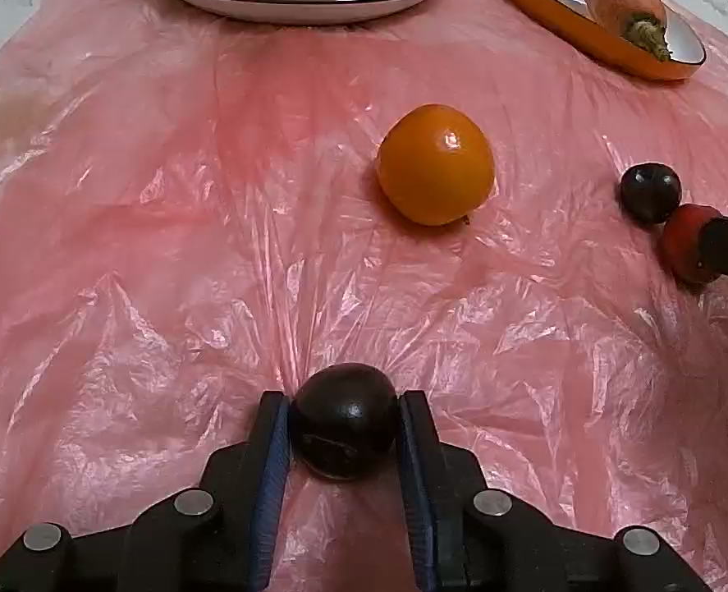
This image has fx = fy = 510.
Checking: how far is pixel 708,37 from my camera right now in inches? 13.3 in.
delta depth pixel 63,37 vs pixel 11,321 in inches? 2.9 in.
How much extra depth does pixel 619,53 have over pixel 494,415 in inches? 4.5 in.
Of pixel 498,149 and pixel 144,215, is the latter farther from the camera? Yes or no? No.
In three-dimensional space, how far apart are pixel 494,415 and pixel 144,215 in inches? 4.6 in.
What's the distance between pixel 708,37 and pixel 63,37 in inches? 19.6 in.
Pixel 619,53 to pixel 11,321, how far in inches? 12.7 in.
